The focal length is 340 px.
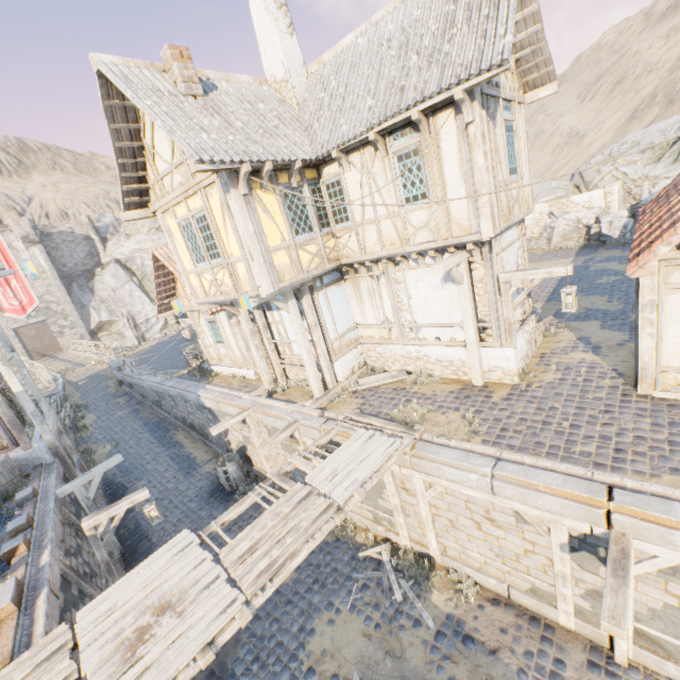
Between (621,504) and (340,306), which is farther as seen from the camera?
(340,306)

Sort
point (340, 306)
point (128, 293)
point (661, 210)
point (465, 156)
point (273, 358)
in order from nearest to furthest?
point (465, 156) → point (661, 210) → point (340, 306) → point (273, 358) → point (128, 293)

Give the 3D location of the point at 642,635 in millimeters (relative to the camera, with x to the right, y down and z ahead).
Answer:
(5216, 5106, 5867)

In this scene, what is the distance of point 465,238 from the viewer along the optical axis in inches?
316

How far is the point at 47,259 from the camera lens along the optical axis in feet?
126

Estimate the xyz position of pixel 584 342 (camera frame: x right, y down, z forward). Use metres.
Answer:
(7.37, 0.08, 10.23)

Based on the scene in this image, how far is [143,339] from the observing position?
142ft

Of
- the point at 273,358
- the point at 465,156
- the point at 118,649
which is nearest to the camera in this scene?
the point at 118,649

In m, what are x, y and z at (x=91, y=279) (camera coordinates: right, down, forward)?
(-31.65, -7.66, 43.38)

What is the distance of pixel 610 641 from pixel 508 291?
7.12 meters

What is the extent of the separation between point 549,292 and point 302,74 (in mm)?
12980

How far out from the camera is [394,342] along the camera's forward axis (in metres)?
11.4

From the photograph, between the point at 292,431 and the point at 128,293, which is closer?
the point at 292,431

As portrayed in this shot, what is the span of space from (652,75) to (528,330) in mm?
89622

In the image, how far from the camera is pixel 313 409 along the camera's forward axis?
10.3 m

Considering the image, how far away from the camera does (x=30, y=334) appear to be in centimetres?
3775

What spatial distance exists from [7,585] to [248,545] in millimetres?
4919

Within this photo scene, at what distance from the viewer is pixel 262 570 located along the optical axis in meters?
5.59

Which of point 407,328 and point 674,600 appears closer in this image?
point 674,600

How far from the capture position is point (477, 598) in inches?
299

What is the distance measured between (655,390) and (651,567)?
376 cm

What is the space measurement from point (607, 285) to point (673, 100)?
61.3 metres

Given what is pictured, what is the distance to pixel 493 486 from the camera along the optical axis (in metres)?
6.43
